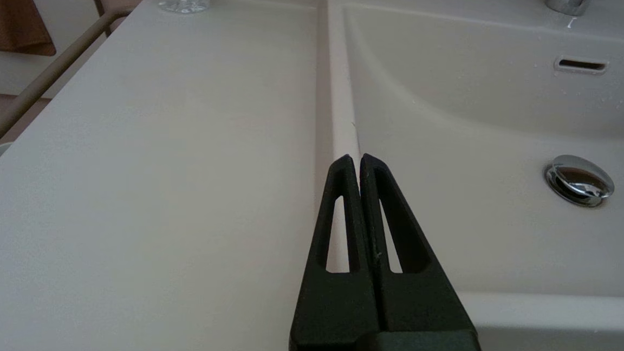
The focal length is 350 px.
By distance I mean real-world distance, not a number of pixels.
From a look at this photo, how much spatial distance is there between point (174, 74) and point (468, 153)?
0.33m

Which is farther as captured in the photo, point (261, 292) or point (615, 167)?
point (615, 167)

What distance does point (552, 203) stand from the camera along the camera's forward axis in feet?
1.20

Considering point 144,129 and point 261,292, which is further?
point 144,129

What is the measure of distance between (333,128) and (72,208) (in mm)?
177

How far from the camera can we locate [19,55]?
560 millimetres

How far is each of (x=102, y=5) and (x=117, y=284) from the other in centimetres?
47.3

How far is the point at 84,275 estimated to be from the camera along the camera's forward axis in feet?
0.66

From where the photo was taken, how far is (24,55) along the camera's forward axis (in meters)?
0.56

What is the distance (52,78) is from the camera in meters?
0.34

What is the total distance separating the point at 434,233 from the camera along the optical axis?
31.7 centimetres

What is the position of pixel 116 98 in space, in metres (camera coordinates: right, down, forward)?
(-0.170, -0.067, 0.311)

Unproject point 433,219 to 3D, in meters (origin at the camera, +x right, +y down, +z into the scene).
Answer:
(0.115, 0.042, 0.327)

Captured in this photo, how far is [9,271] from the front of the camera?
199 mm

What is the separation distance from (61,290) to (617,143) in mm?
598

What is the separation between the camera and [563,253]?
1.053 ft
